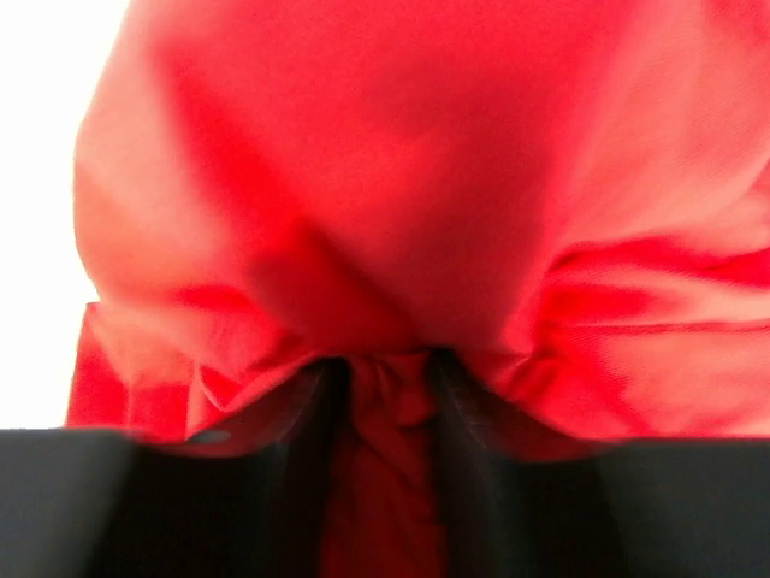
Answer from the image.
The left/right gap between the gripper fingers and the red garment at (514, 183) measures 1.2 inches to the right.
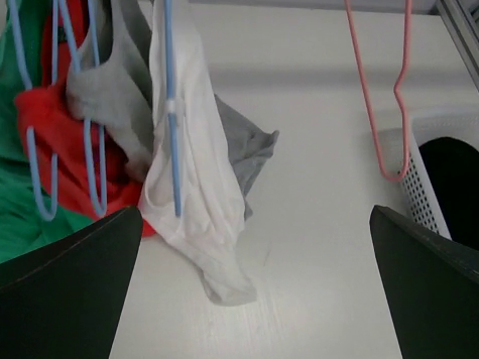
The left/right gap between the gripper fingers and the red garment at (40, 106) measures 4.9 inches to the left.
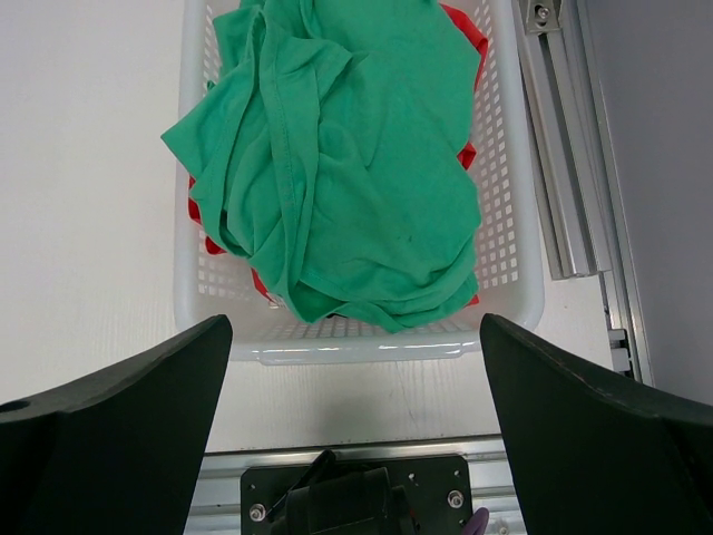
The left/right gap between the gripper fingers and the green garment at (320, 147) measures 0.8 inches to the left.
